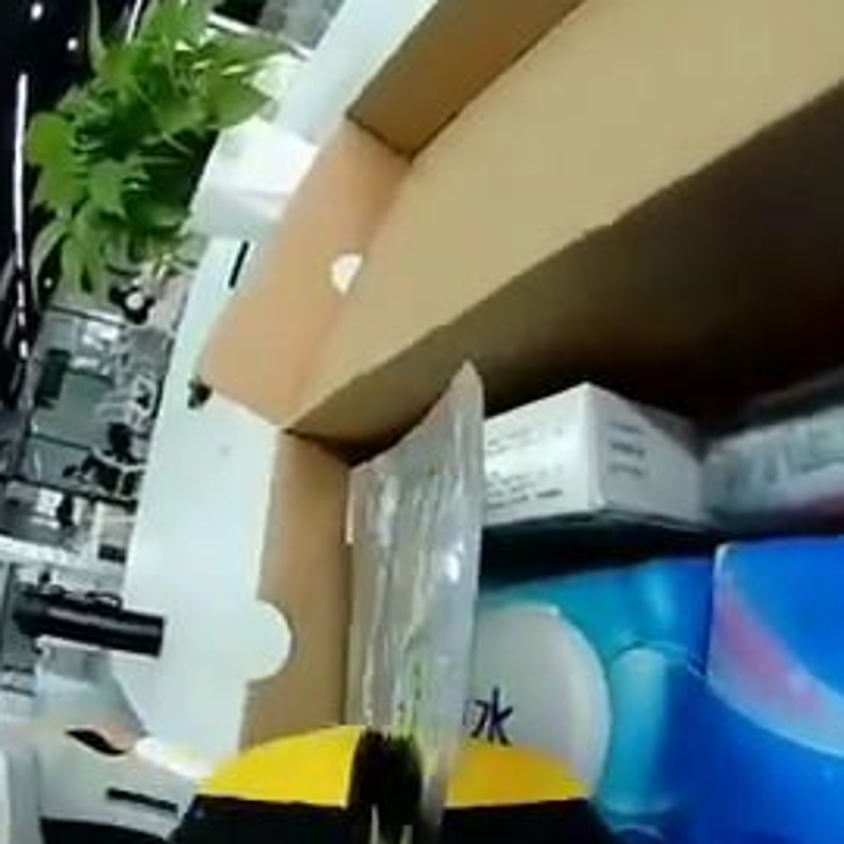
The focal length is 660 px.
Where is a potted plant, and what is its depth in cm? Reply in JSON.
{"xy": [120, 151], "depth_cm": 59.7}
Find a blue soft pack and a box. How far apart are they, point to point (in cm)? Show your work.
Blue soft pack: at (579, 658), depth ≈ 12.3 cm
Box: at (573, 457), depth ≈ 13.3 cm
Gap across the image ≈ 4.1 cm
Depth gap = 13.3 − 12.3 = 1.0 cm
Straight-line distance = √(gap across the image² + depth gap²) = √(4.1² + 1.0²) = 4.2 cm
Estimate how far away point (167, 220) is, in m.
0.652
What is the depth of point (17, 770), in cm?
16.7
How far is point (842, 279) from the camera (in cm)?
9.2
